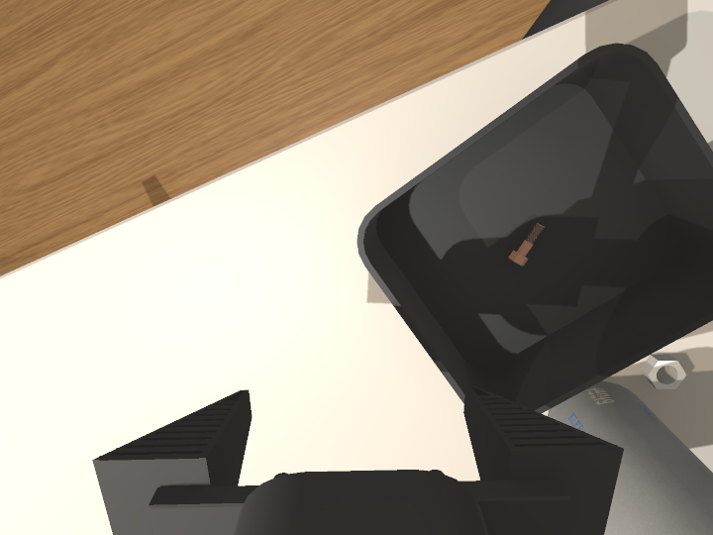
How far away does the spot at x=707, y=328 sit from the point where this was shot? [meters]
approx. 0.237 metres
Relative to the camera, is the bolt at pixel x=526, y=247 farther off than the spot at x=101, y=160? (yes/no)
no
Which of these is closer to the viewer: the can at pixel x=649, y=466 or the bin at pixel x=592, y=248?
the can
